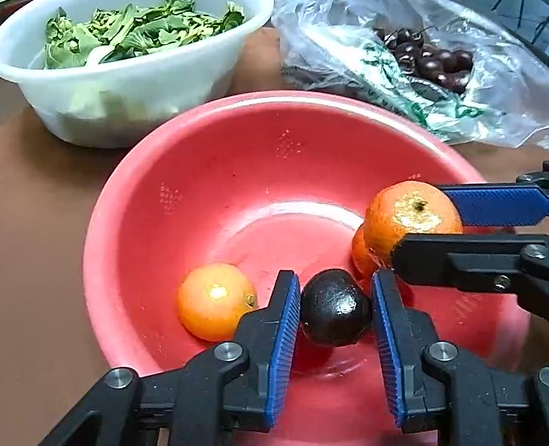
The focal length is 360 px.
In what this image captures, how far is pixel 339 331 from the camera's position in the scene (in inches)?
4.83

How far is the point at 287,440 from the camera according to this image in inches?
3.86

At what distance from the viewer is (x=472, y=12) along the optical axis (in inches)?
10.59

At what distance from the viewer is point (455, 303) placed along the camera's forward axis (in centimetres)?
15.7

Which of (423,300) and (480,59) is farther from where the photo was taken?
(480,59)

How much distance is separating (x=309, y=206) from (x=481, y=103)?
0.180 meters

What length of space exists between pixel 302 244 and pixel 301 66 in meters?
0.147

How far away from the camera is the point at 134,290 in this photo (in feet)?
0.440

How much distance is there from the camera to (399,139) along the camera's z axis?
191 millimetres

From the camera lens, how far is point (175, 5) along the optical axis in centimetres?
29.7

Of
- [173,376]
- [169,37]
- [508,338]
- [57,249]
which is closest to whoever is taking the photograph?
[173,376]

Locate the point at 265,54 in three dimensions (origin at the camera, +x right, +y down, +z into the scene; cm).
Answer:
(-1.3, -16.4, 33.0)

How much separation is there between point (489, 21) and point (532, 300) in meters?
0.321

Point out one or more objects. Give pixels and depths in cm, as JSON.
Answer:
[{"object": "red bowl", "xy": [251, 141], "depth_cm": 20.0}, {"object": "dark round fruit", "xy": [336, 308], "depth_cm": 12.3}]

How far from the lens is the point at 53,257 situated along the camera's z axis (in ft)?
0.607

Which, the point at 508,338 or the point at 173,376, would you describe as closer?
the point at 173,376

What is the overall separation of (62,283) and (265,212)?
0.414 feet

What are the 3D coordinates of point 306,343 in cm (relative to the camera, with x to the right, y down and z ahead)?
(1.4, 5.7, 16.4)
